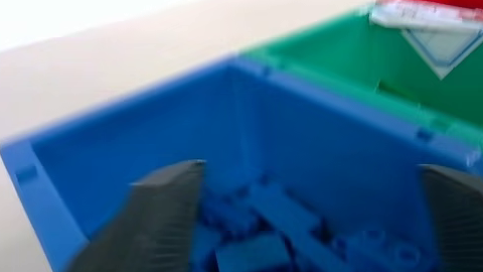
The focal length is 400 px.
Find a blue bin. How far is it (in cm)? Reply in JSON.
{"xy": [261, 124], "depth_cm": 22.5}
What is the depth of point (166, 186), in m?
0.077
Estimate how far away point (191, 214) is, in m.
0.094
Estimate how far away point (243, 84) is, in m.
0.220
